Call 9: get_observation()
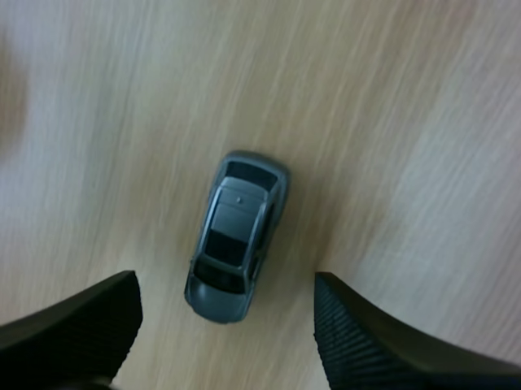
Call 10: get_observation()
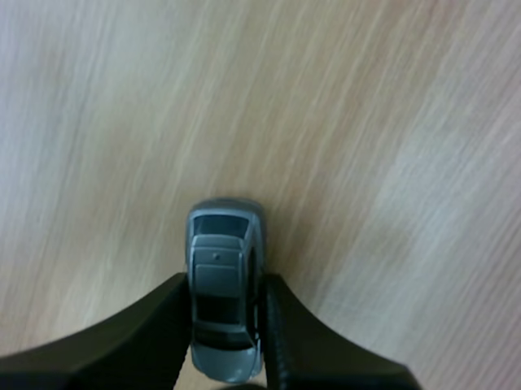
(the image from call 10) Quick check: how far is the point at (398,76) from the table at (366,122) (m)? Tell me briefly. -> Looks like 0.018m.
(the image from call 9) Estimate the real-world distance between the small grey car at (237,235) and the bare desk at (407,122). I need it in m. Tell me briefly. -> Around 0.072m.
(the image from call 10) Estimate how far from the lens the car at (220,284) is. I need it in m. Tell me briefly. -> Looks like 0.103m.
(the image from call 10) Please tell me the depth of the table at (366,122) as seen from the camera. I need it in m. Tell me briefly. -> 0.114m or so.
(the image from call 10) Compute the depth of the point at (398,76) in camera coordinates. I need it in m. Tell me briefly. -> Maybe 0.108m.
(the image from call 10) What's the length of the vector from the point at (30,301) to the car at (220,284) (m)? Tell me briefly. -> I'd say 0.122m.
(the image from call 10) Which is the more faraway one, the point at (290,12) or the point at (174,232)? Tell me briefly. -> The point at (174,232), I'd say.
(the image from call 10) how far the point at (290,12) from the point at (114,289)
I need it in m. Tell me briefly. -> roughly 0.141m
